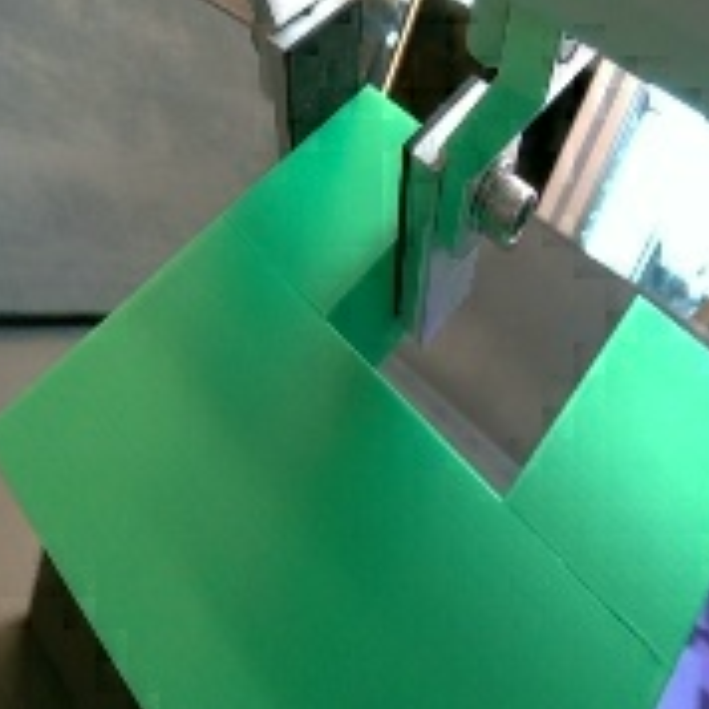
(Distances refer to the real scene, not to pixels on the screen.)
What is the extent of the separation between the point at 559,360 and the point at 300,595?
0.482 meters

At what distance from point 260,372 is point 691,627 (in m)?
0.074

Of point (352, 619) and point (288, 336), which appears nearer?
point (352, 619)

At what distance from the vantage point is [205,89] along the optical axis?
0.488m

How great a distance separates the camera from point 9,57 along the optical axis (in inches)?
13.60

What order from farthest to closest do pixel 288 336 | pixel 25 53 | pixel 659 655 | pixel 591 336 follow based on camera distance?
pixel 591 336 > pixel 25 53 > pixel 288 336 > pixel 659 655

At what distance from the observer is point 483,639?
0.090m

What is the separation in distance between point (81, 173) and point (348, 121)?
0.286 meters

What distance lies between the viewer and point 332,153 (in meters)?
0.136

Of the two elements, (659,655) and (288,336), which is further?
(288,336)

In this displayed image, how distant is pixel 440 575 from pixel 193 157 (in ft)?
1.349

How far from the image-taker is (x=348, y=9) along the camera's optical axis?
0.137 metres

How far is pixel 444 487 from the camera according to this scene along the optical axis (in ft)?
0.327

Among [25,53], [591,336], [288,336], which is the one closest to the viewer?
[288,336]

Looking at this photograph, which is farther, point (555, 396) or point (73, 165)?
point (555, 396)

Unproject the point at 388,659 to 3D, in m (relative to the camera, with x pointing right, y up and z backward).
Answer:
(0.005, -0.033, -0.088)

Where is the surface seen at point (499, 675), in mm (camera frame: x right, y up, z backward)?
(21, -34, -87)

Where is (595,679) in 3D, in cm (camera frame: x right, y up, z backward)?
(3.4, -3.5, -8.8)

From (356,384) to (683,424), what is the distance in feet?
0.185

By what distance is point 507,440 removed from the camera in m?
0.553

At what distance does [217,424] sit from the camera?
0.341 ft

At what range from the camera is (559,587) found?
0.306 feet

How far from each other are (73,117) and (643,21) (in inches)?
14.86
